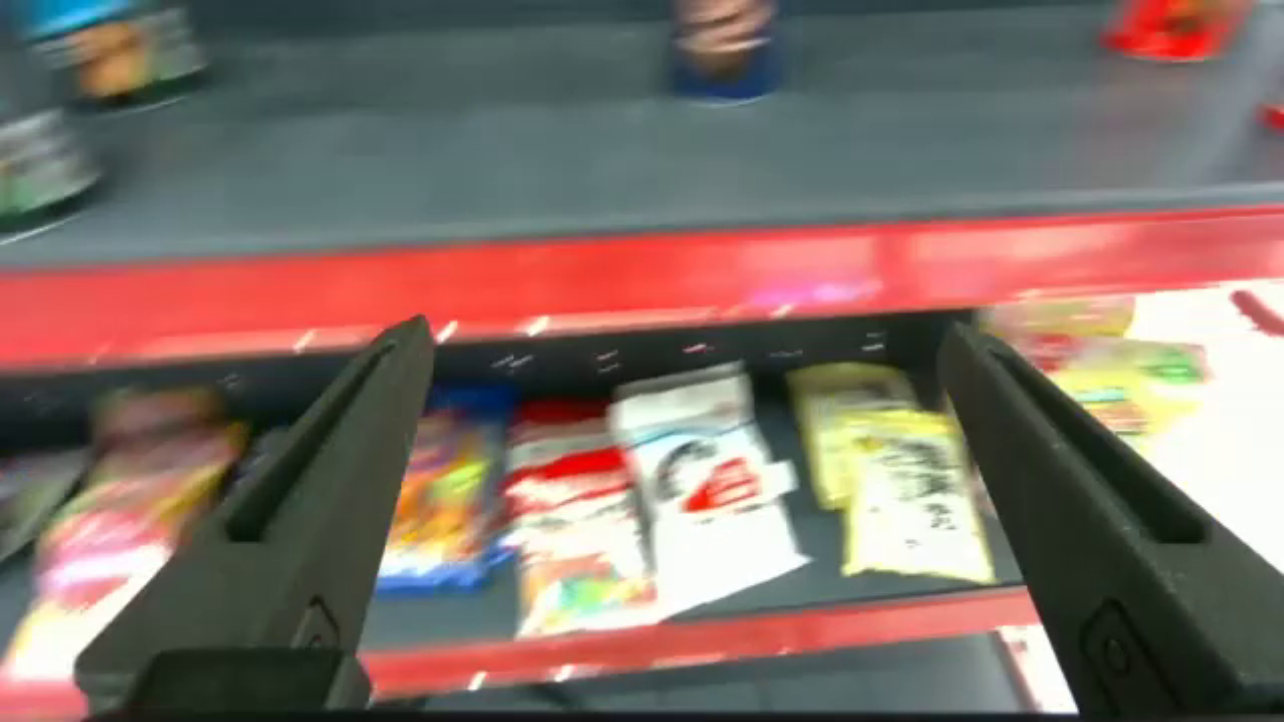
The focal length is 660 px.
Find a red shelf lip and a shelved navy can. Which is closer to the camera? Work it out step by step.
Red shelf lip: at (109, 313), depth ≈ 29.1 cm
Shelved navy can: at (123, 53), depth ≈ 38.8 cm
Comparison: 29.1 < 38.8
Closer to the camera: red shelf lip
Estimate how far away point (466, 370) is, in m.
0.753
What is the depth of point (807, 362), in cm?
80.1
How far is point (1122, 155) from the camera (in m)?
0.338
